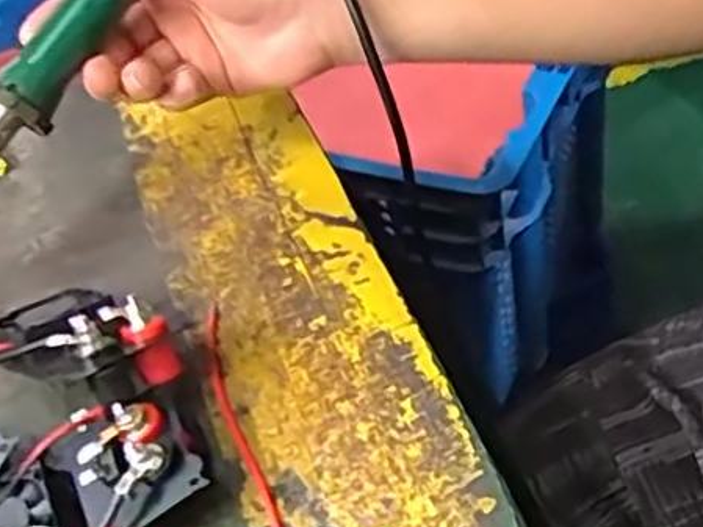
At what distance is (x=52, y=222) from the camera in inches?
19.36

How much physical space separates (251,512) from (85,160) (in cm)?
25.1

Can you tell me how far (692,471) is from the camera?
41.7 cm

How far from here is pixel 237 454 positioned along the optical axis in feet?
1.20

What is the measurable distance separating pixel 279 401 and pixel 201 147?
185 mm

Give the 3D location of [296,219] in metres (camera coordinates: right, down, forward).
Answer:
(-0.023, -0.022, 0.453)

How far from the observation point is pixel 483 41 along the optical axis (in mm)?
433

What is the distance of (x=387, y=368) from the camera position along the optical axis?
375 mm

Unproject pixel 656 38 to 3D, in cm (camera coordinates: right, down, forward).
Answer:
(15.9, -11.8, 43.8)

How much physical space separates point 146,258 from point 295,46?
12.4cm

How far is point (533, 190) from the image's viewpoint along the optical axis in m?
0.72

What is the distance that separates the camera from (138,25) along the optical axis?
0.46 meters

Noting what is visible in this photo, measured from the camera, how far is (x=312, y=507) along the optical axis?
340 mm

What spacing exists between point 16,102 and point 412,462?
22.7cm

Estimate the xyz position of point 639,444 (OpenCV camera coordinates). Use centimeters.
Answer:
(14.6, 9.3, 43.1)

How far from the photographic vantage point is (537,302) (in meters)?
0.85

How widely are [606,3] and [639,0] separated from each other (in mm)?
18
